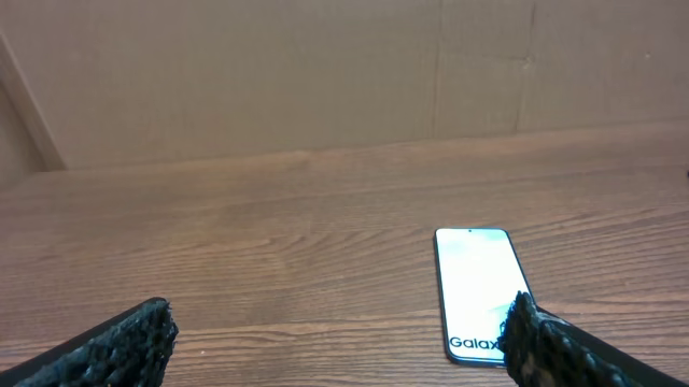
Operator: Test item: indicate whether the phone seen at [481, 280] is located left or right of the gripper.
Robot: Right
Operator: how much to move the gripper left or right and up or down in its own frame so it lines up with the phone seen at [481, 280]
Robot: 121 millimetres to the right; 131 millimetres down
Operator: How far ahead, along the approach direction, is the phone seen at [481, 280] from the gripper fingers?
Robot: Roughly 173 millimetres
